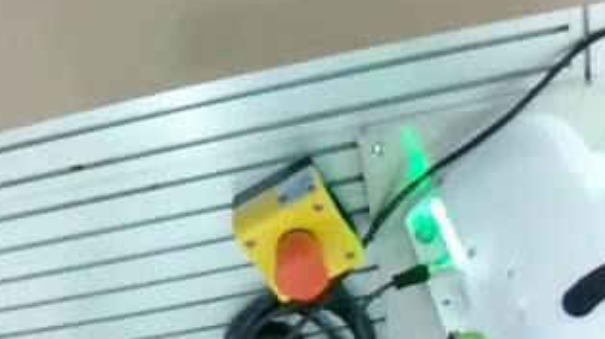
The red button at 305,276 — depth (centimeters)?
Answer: 46.6
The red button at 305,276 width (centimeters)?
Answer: 3.4
